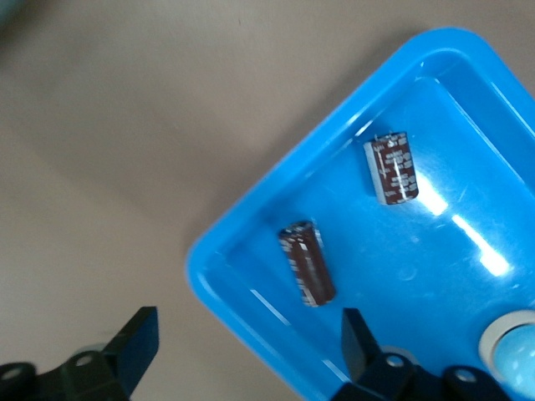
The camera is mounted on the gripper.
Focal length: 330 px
| lateral and vertical fingertip move to the electrolytic capacitor located at [299, 238] (centimetres; count right and down as positive) | [3.2, -3.1] |
| forward reach from the gripper tips to the electrolytic capacitor located at [299, 238] (centimetres) | 7.5 |
